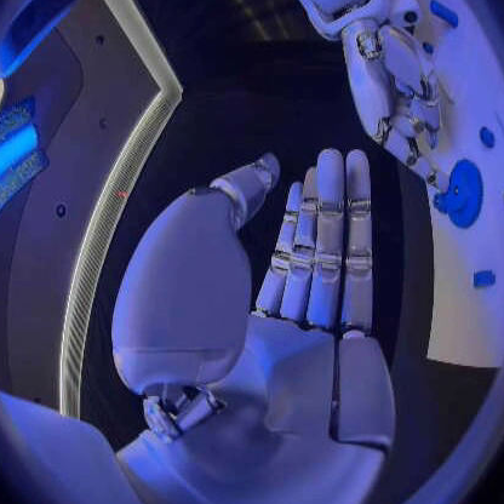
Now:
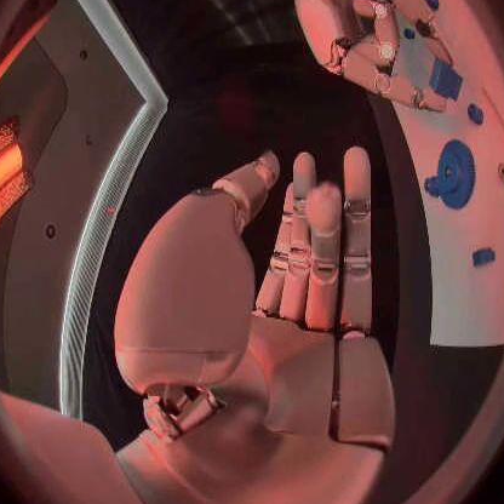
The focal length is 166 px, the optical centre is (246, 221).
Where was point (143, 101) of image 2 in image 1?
[158, 89]
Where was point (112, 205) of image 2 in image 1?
[122, 189]
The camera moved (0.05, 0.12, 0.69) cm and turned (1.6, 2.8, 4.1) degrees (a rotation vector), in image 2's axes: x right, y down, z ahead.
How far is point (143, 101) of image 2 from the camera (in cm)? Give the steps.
Same point in image 1: (158, 89)
Lens distortion: too large to triangulate
Depth ≈ 142.7 cm
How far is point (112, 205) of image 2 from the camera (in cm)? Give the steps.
Same point in image 1: (122, 189)
Lens distortion: too large to triangulate
Depth ≈ 108.5 cm
